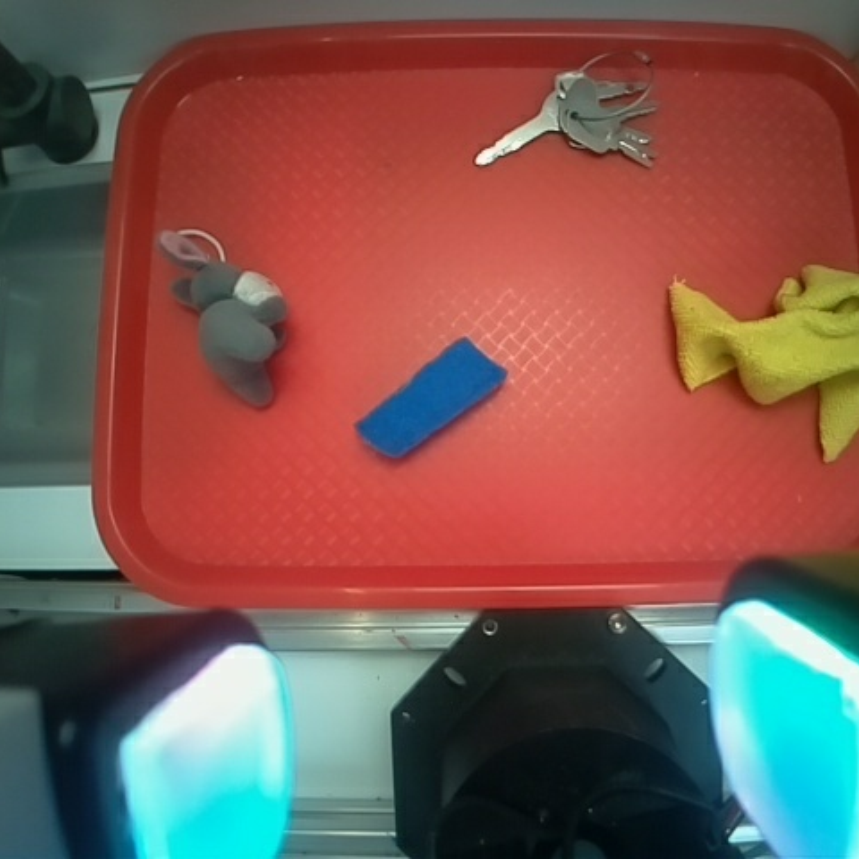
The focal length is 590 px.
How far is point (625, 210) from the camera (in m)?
0.309
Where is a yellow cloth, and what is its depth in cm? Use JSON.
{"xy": [804, 351], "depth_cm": 28.5}
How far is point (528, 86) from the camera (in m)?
0.314
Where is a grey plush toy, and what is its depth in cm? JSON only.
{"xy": [235, 321], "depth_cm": 26.6}
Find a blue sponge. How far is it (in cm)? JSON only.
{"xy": [432, 399], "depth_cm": 29.1}
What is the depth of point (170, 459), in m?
0.293
